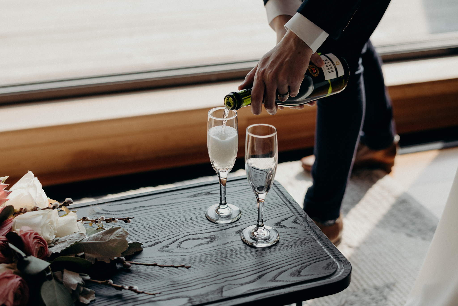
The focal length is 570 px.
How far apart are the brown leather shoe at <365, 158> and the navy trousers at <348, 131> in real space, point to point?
0.52 m
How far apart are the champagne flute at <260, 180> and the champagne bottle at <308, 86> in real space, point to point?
0.28 m
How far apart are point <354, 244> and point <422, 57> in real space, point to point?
1.12 m
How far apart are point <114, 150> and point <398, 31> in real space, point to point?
1.29 m
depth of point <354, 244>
1.51 m
